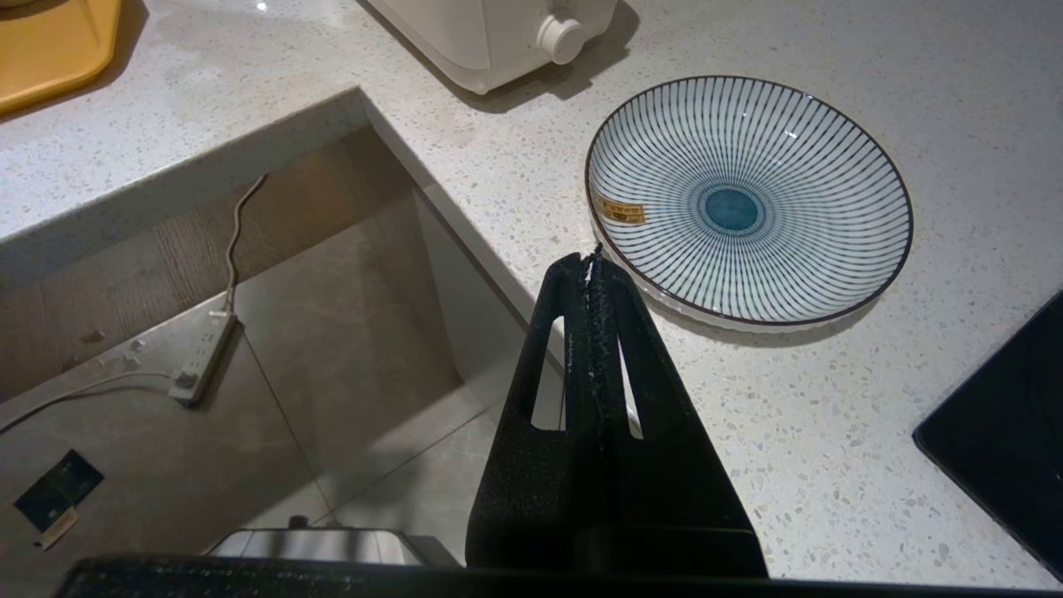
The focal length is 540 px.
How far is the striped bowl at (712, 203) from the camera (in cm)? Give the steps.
Physical span ≈ 18.3 cm
Edge pixels: (590, 203), (910, 203)
Span in pixels = 910 - 590 = 320 px
Distance = focal length · physical span / span in pixels = 540 · 18.3 / 320 = 30.9 cm
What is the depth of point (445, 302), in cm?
77.2
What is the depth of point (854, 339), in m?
0.30
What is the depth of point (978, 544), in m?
0.25
